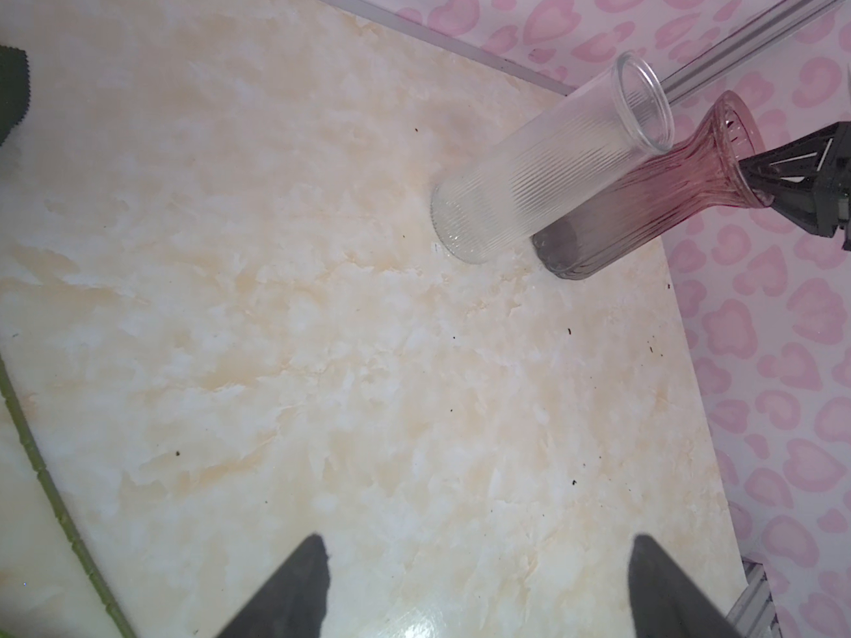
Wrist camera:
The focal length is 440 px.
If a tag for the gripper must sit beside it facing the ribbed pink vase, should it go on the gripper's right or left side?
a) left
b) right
b) right
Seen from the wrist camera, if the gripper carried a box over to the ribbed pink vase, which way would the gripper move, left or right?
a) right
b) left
a) right
